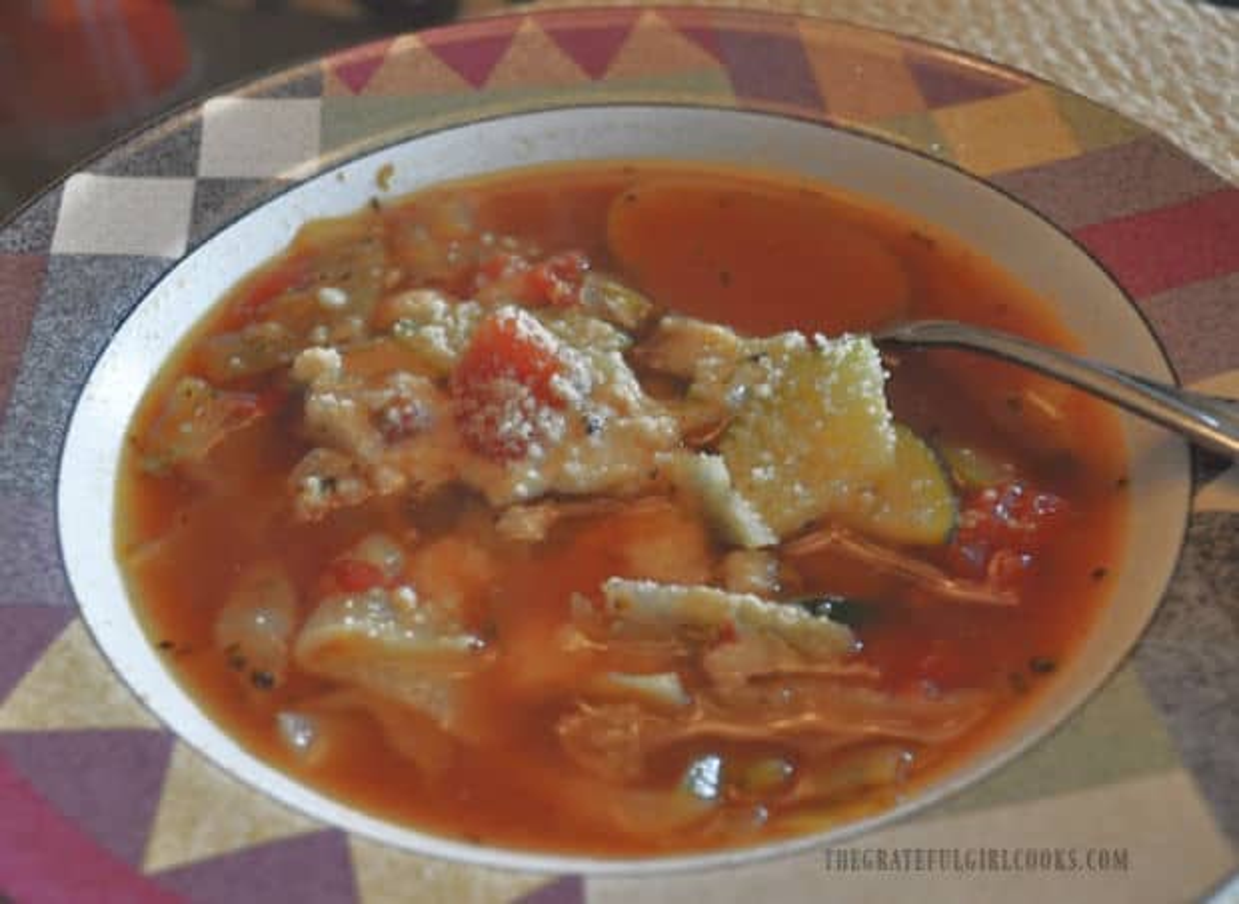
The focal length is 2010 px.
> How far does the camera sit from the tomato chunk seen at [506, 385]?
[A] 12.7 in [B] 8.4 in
A
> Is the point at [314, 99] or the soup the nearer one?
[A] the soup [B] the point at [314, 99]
A
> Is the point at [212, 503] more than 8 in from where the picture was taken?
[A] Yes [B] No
A
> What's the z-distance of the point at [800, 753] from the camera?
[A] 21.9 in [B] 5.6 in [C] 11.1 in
C
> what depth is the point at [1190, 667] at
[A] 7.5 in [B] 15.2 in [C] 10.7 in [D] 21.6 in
C
